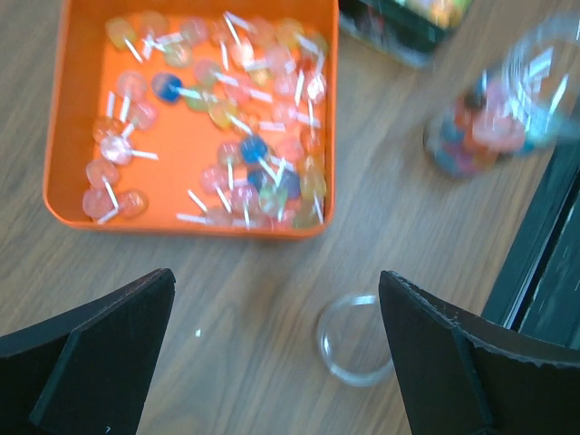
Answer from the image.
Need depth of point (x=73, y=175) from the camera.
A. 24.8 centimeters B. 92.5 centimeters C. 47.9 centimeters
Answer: A. 24.8 centimeters
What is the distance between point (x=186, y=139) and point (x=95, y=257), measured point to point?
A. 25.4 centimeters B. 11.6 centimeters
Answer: B. 11.6 centimeters
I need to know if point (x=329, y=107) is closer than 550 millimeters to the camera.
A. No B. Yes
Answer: B. Yes
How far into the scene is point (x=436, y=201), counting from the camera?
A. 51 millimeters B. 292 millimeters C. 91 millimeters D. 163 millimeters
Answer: B. 292 millimeters
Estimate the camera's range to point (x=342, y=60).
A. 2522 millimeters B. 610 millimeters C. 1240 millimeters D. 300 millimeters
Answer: D. 300 millimeters
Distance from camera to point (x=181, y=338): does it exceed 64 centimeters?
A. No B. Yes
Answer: A. No
